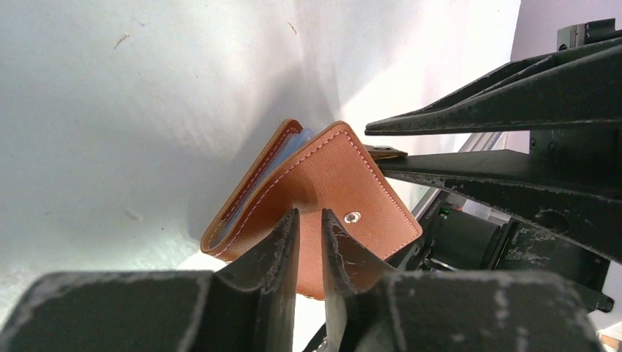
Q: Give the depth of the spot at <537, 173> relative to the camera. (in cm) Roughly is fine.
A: 11 cm.
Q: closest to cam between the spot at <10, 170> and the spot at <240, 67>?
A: The spot at <10, 170>.
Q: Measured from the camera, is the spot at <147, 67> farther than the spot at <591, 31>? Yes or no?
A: No.
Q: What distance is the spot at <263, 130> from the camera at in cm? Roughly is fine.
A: 14 cm.
